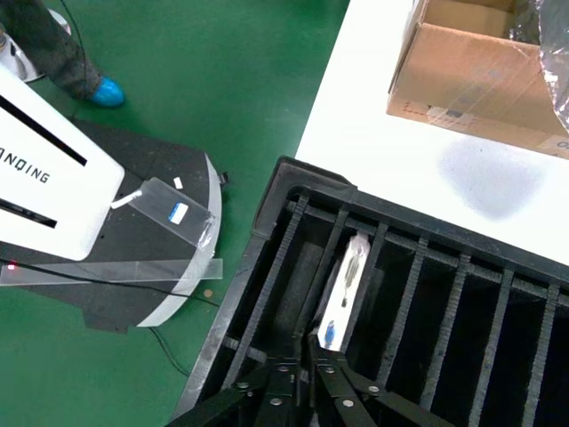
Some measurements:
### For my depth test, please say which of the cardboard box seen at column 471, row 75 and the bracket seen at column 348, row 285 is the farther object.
The cardboard box

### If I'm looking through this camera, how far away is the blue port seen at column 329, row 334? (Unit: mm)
303 millimeters

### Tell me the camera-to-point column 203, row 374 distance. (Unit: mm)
276 millimeters

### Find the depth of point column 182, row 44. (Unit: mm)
1416 millimeters

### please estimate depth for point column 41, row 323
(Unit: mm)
1125 millimeters

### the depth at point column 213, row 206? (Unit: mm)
973 millimeters

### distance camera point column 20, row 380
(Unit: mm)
1084 millimeters

